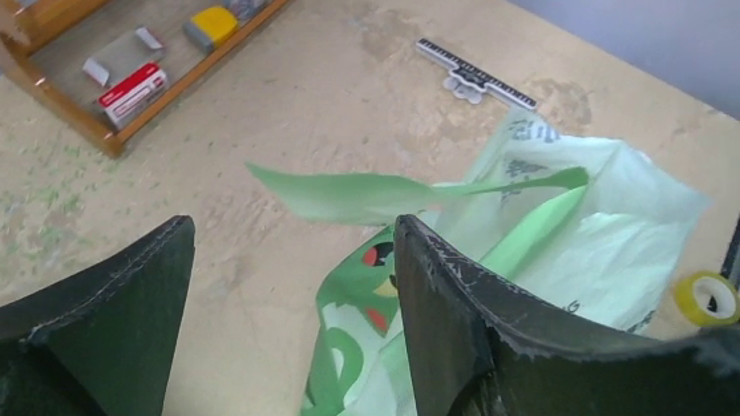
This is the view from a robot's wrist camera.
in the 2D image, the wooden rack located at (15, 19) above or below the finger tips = above
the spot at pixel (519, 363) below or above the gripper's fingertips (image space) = below
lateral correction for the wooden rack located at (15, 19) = left
